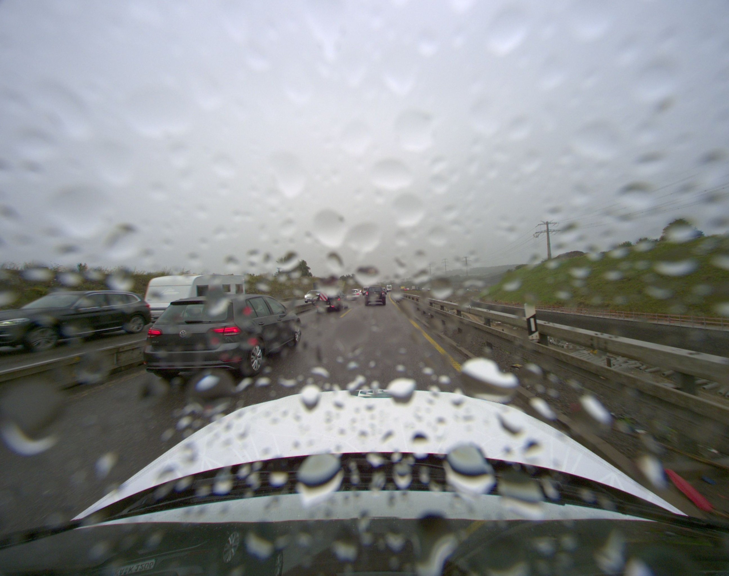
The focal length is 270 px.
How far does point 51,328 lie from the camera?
799 centimetres

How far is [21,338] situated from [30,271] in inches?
698

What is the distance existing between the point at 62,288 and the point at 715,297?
235 feet

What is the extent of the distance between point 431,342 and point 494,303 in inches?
129

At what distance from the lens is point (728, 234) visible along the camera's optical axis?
51.1m

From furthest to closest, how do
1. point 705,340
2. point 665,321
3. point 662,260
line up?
point 662,260 > point 665,321 > point 705,340

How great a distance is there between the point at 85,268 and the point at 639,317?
7248cm

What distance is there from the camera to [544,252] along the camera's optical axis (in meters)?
3.95

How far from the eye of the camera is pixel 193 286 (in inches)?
565

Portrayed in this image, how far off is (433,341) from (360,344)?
1949 mm

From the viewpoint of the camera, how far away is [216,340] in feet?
13.1

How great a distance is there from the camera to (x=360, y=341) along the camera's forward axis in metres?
7.49

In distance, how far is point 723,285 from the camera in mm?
38544

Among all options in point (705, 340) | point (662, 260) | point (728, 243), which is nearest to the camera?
point (705, 340)

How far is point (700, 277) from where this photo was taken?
43.2m

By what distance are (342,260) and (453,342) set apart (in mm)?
11314

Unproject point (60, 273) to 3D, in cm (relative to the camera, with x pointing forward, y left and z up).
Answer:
(2057, 2329, 96)

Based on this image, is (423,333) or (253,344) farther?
(423,333)

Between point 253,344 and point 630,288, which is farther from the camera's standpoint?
point 630,288

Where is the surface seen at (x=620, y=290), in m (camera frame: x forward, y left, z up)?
(55.94, -51.52, -0.77)

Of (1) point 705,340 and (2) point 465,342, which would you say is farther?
(1) point 705,340

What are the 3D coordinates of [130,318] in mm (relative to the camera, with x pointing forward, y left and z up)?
(3826, 3354, -439)

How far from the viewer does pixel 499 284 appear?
4099 mm
